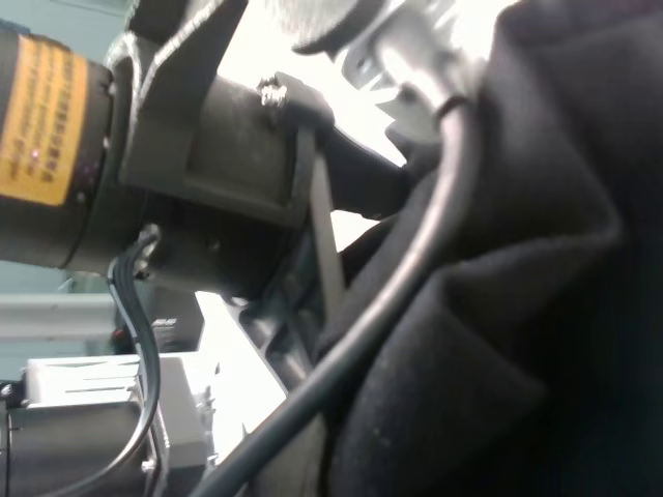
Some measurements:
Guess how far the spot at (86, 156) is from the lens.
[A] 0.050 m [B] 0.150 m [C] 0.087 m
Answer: B
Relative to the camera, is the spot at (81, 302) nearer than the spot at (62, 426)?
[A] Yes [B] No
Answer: B
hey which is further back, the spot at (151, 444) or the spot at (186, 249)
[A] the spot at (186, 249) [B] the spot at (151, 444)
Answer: B
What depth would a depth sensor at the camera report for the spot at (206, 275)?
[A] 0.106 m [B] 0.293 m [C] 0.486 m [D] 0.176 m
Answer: D
